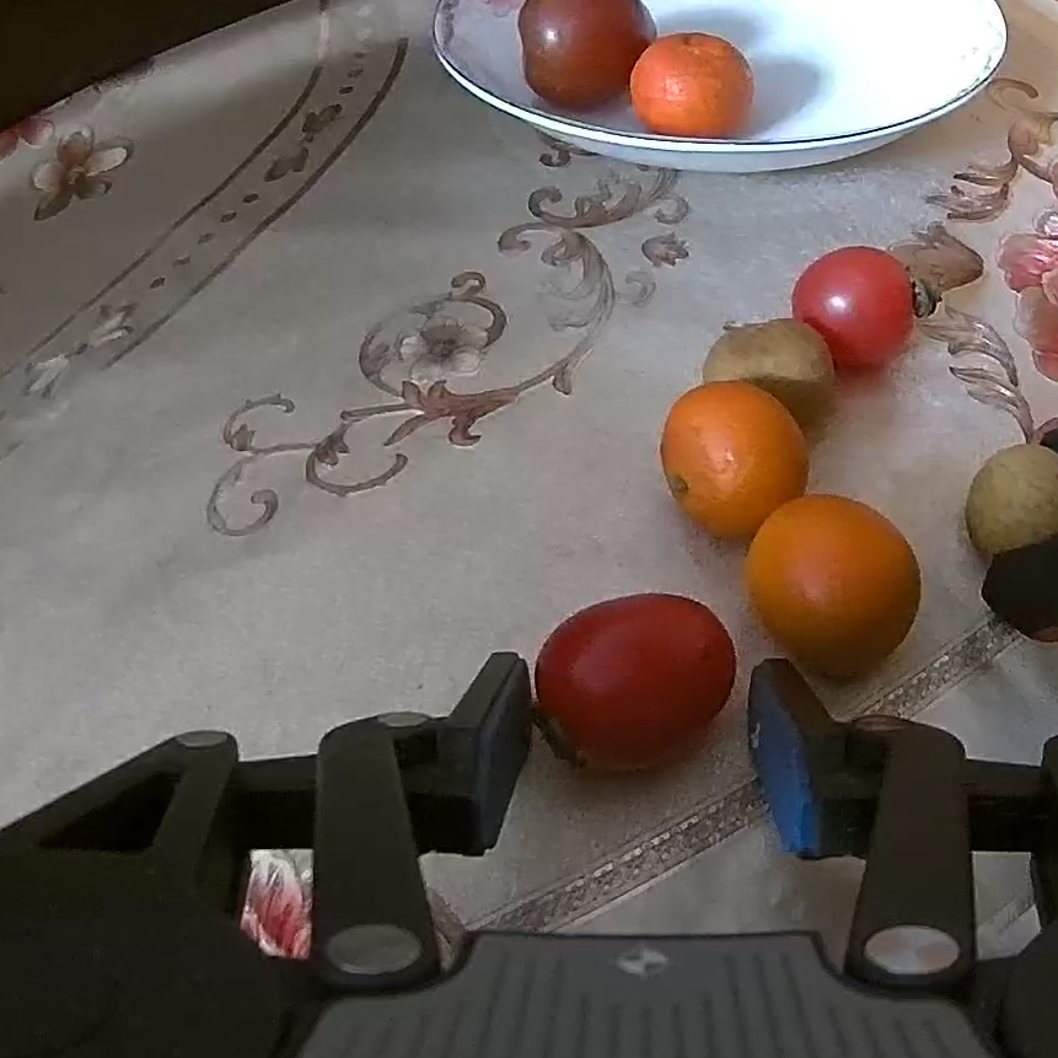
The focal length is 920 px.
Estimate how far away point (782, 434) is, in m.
0.176
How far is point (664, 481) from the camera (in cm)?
19.9
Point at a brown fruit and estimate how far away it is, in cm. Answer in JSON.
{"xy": [1024, 500], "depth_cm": 17.0}
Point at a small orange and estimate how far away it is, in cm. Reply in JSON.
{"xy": [692, 82], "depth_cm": 23.8}
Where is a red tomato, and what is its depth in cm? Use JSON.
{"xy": [637, 678], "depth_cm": 14.3}
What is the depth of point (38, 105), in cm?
28.5
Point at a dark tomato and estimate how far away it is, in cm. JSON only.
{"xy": [585, 39], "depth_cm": 24.5}
